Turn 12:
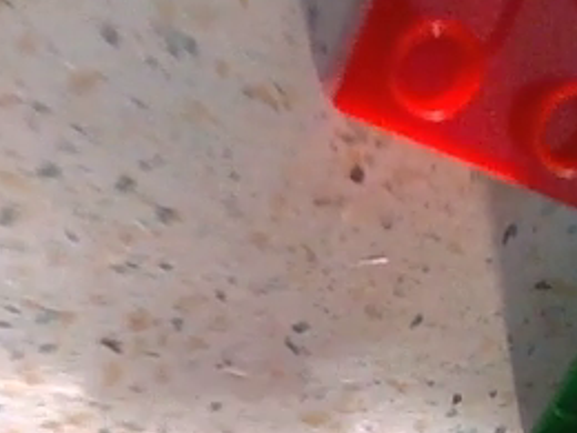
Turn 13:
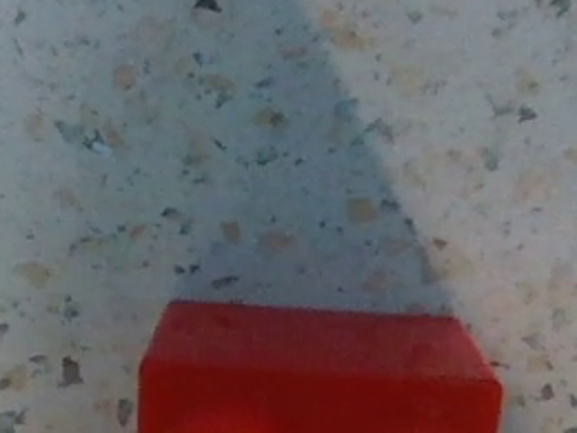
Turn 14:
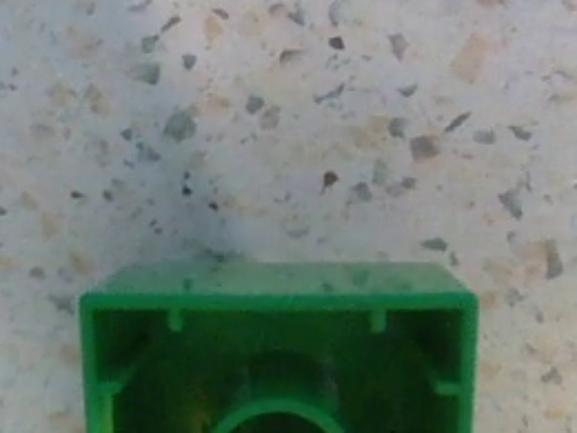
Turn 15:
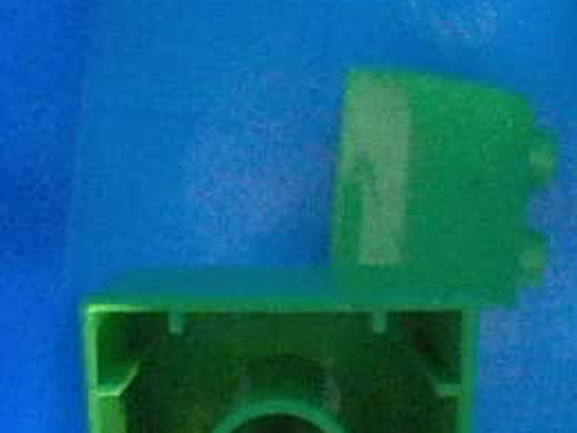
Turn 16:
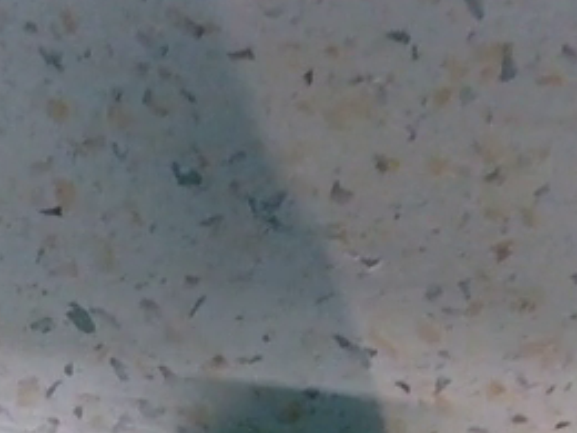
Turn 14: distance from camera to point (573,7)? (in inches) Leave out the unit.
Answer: 4.2
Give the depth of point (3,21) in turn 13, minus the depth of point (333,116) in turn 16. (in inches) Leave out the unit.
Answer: -1.3
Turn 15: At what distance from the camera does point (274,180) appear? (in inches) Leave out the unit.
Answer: 6.0
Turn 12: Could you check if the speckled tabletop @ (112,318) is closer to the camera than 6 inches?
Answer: yes
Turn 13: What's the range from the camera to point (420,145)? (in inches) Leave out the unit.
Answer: 3.5
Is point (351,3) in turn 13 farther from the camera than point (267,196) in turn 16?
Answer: no
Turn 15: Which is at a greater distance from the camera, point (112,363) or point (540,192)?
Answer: point (540,192)
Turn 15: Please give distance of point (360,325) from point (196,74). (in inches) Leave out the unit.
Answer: 3.4
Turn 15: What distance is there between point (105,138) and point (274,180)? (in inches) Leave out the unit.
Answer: 1.2
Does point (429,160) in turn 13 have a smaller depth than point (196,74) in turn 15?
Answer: yes
